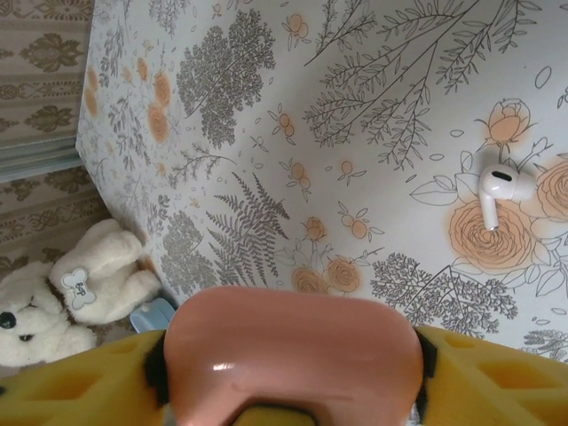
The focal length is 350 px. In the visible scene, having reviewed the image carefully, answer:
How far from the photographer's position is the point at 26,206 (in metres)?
0.57

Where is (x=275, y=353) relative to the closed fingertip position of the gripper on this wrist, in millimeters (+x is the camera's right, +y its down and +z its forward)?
(-4, -5, -19)

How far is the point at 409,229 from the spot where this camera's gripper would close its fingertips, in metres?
0.14

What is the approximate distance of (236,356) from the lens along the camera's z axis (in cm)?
7.4

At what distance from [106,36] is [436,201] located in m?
0.39

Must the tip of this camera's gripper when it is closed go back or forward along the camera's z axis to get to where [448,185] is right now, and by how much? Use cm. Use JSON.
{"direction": "forward", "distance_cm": 8.8}

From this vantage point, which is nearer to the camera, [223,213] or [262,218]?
[262,218]

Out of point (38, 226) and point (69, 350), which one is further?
point (38, 226)

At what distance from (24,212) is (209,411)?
0.65 m

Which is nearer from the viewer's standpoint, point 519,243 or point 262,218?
point 519,243

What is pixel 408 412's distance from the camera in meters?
0.08

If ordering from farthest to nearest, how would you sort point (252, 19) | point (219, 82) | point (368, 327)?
point (219, 82), point (252, 19), point (368, 327)

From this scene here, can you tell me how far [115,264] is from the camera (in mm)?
487

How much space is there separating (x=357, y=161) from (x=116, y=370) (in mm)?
178

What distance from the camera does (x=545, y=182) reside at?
5.98 inches

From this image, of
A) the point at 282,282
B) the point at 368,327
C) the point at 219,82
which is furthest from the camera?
the point at 282,282

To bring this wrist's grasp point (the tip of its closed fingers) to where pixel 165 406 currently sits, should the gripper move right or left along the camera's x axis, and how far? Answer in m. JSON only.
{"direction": "left", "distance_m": 0.032}

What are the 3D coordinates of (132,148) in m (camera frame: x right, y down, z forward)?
(-0.193, -0.080, 0.432)

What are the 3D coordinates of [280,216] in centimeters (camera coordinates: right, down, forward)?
(-0.5, 0.3, 28.2)

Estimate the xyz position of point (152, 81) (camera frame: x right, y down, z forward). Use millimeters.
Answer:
(-136, -133, 349)

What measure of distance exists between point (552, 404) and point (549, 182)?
12.5 cm

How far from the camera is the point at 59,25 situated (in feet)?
1.40

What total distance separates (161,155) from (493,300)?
339mm

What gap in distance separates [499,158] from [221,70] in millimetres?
208

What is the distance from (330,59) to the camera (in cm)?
20.5

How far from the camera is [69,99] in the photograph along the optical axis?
1.797 ft

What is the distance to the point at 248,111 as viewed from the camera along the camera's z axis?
0.879ft
